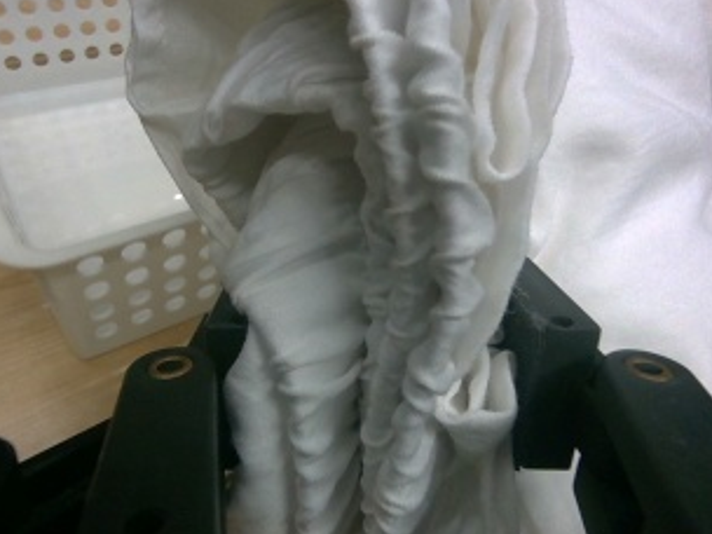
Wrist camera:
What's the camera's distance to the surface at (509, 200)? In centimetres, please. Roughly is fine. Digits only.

7

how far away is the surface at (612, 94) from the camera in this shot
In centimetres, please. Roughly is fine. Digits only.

13

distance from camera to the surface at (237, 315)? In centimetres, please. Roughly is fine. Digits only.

8

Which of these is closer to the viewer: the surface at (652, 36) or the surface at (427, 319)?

surface at (427, 319)

